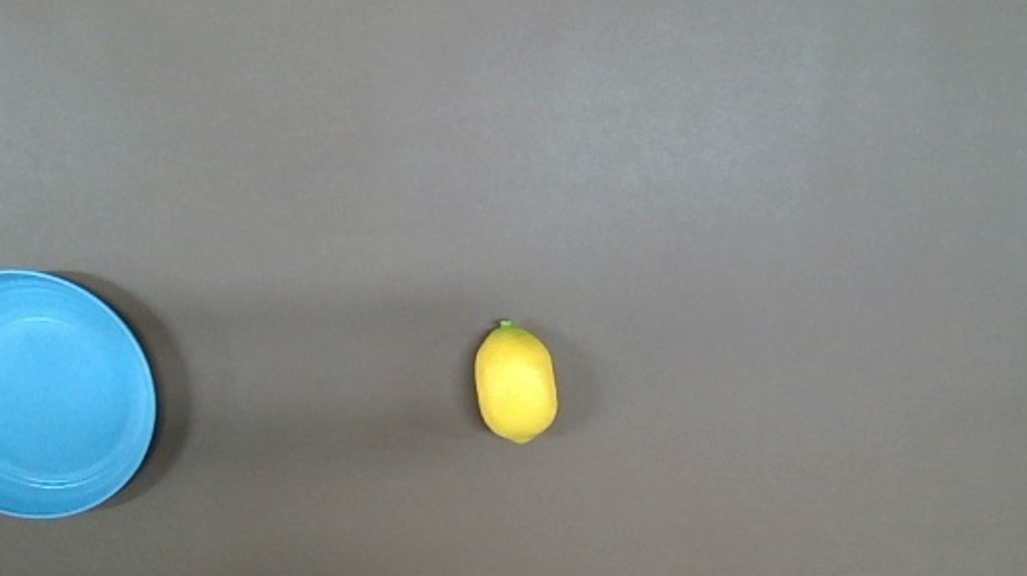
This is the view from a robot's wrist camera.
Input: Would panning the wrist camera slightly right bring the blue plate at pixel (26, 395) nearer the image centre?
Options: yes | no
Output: no
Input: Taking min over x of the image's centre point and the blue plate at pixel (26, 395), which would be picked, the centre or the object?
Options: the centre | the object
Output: the object
